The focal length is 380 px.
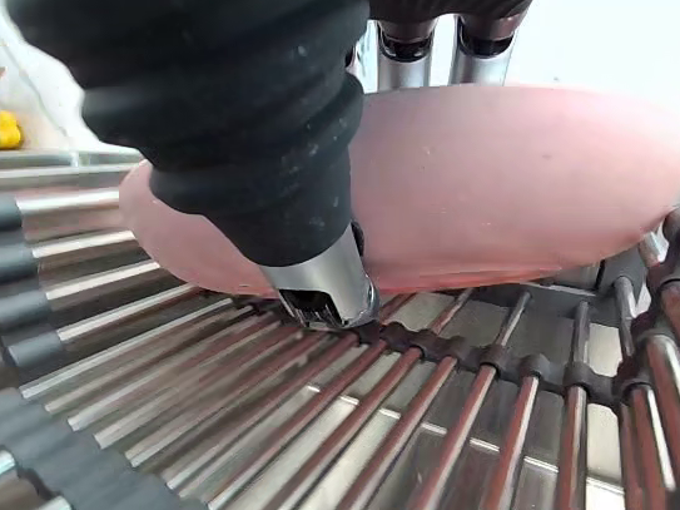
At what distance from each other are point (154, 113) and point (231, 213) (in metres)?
0.014

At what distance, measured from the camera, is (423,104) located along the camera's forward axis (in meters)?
0.075

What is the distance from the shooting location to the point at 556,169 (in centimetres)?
7.7

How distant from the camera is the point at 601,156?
0.250 feet

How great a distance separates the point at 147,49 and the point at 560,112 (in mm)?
70

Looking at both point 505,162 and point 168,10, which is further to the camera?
point 505,162

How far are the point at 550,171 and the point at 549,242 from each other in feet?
0.061

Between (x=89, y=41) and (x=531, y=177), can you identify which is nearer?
(x=89, y=41)

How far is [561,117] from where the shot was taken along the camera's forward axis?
74mm

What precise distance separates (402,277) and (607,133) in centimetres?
5.2

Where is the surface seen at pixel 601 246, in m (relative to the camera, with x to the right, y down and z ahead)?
(0.061, -0.002, 0.087)

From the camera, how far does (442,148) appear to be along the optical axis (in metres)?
0.077

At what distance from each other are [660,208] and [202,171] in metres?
0.092

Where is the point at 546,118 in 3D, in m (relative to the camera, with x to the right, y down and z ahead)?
(0.039, -0.026, 0.073)

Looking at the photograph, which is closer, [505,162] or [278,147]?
[278,147]

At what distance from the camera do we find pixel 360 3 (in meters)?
0.043

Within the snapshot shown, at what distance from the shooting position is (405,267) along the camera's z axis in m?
0.093

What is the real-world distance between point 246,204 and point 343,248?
0.080ft

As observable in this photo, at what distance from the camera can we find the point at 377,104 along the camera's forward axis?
0.075m

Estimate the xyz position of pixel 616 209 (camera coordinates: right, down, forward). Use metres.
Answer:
(0.060, -0.010, 0.081)

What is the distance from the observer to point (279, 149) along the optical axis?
4.5 centimetres
